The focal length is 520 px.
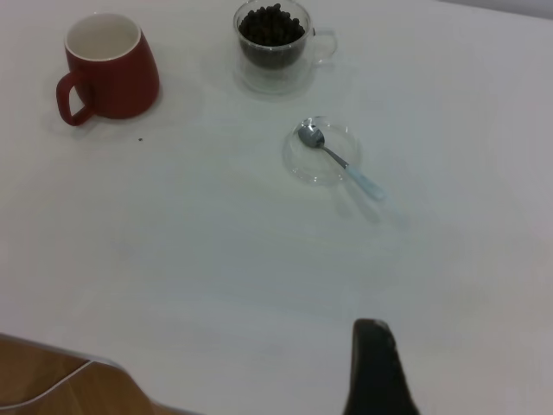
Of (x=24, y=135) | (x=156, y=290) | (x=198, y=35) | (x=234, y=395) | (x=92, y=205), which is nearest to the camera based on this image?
(x=234, y=395)

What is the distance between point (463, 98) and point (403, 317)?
28.9 cm

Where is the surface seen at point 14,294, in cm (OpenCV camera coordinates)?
(-23.9, 7.6, 49.2)

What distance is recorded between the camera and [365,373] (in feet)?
0.324

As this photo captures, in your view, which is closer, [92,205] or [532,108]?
[92,205]

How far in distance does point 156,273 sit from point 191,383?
0.361 ft

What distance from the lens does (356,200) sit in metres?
0.549

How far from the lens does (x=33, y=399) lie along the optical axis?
1194 mm

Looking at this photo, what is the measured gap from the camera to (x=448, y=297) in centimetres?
49.2

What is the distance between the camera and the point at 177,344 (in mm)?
468

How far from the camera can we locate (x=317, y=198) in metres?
0.550

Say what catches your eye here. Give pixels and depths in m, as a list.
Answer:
- spoon (340, 162): 0.573 m

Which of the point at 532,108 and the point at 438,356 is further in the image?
the point at 532,108

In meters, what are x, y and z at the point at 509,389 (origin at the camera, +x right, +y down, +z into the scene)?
(0.201, 0.150, 0.449)

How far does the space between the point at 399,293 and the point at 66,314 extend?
30.7cm

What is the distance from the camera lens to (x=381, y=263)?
1.676 ft

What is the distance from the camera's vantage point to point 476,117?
0.608 meters

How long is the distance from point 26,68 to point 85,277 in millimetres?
302
